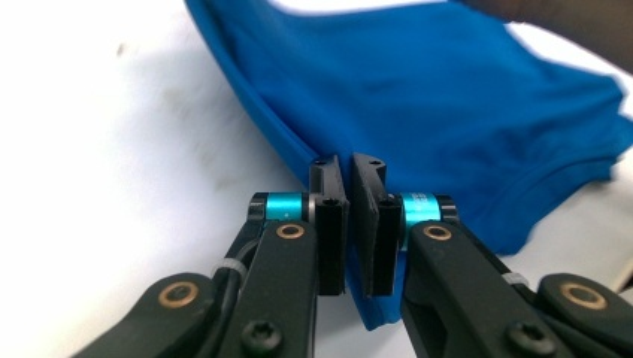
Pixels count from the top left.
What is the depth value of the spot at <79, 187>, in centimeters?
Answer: 14.1
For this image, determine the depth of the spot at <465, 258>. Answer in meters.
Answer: 0.066
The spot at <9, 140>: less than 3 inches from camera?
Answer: No
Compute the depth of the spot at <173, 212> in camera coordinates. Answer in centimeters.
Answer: 14.3
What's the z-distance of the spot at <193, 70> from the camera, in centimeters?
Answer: 20.2
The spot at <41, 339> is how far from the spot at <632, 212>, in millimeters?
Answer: 315
